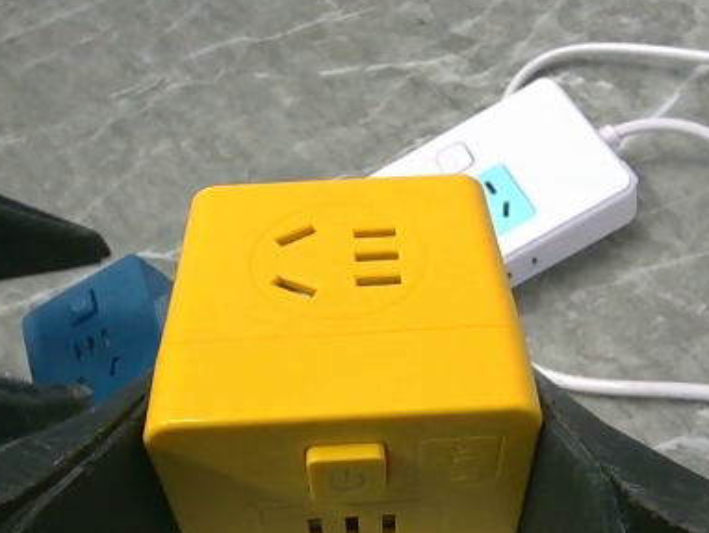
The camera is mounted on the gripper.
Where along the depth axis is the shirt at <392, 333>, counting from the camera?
I don't see any shirt in this image.
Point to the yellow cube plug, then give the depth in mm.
<335, 307>, 119 mm
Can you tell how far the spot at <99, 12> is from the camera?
539 mm
